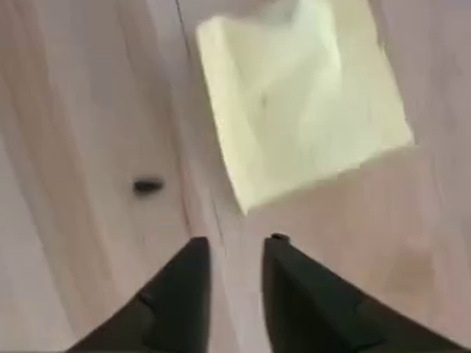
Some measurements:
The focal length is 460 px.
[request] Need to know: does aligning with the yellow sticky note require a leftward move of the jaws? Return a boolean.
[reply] False
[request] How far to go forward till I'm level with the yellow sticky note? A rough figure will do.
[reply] 9 cm
